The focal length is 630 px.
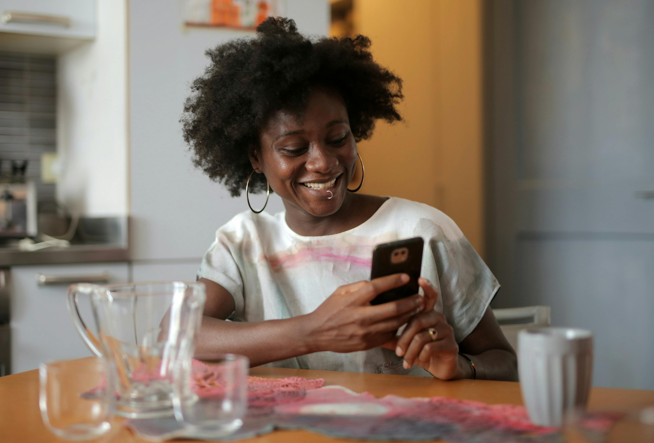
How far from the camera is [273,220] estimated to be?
1.50m

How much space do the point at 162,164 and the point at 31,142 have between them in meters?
0.75

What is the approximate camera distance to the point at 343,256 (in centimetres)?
137

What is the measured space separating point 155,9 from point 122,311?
1.71 m

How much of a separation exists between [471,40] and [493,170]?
24.3 inches

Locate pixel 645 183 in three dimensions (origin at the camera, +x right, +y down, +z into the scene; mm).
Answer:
(1233, -146, 2432)

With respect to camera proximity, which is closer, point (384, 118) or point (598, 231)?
point (384, 118)

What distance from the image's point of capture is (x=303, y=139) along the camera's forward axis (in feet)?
4.33

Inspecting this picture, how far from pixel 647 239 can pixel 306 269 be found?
1651 mm

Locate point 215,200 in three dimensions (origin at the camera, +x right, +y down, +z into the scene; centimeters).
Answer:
(-41, -8, 231)

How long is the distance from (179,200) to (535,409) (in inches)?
69.1

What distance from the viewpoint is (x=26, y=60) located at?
2.59 metres

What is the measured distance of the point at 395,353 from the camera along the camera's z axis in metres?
1.18

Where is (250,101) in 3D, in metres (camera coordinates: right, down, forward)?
(-0.17, -0.26, 1.37)

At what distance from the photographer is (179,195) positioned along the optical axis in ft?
7.43

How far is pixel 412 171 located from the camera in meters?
2.95

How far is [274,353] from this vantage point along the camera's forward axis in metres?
1.07

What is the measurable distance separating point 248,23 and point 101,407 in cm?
190

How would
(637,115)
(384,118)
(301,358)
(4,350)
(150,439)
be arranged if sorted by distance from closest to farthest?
(150,439) < (301,358) < (384,118) < (4,350) < (637,115)

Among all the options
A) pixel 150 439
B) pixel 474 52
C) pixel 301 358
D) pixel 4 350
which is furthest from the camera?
pixel 474 52

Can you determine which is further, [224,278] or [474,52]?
[474,52]

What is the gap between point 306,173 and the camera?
1.33m
